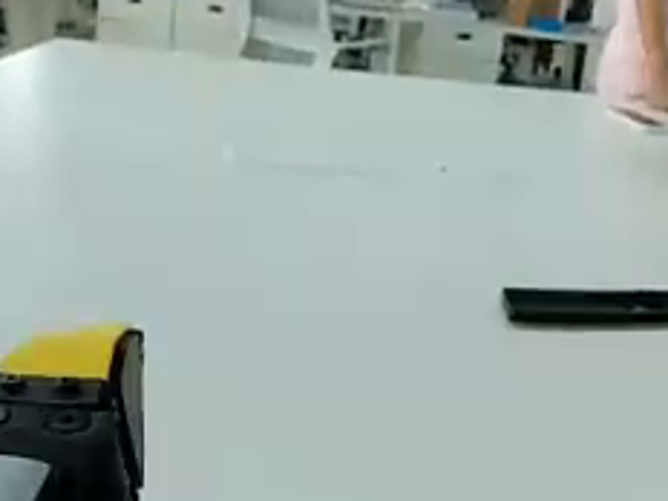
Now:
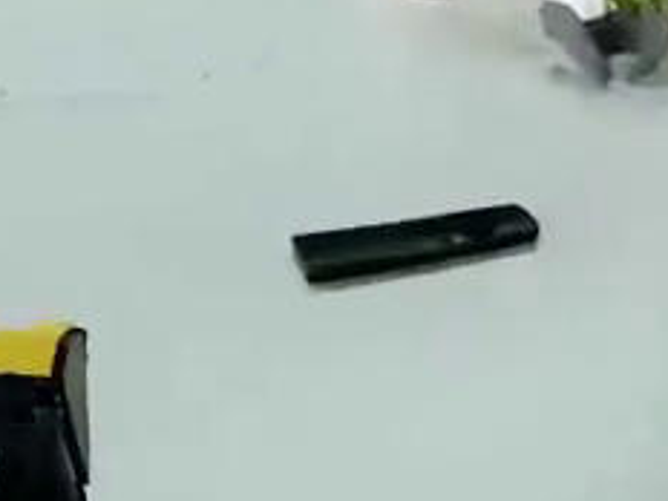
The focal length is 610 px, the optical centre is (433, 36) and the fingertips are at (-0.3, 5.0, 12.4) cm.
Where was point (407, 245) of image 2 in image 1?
[595, 307]
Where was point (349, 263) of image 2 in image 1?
[546, 313]
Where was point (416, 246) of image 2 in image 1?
[602, 308]
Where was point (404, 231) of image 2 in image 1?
[594, 298]
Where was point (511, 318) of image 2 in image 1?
out of view
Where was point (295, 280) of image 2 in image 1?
[495, 326]
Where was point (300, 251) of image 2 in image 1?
[508, 300]
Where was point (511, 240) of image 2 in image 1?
out of view
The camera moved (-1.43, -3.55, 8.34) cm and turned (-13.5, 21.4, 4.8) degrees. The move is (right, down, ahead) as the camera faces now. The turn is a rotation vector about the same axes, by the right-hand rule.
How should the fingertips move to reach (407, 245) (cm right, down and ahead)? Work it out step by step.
Same point in image 1: (595, 307)
Lens distortion: too large to triangulate
Depth: about 34.0 cm
Right of the camera: about -1.5 cm
Down from the camera: about 12.1 cm
From the fingertips = (right, down, depth) - fingertips = (-1.5, 12.1, 34.0) - (-0.3, 5.0, 12.4) = (-1.2, 7.1, 21.6) cm
Between the fingers? no
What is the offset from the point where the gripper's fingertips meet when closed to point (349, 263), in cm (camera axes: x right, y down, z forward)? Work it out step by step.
Same point in image 1: (546, 313)
Lens distortion: too large to triangulate
Depth: about 31.9 cm
Right of the camera: about -4.6 cm
Down from the camera: about 12.5 cm
From the fingertips = (right, down, depth) - fingertips = (-4.6, 12.5, 31.9) - (-0.3, 5.0, 12.4) = (-4.3, 7.5, 19.5) cm
Between the fingers? no
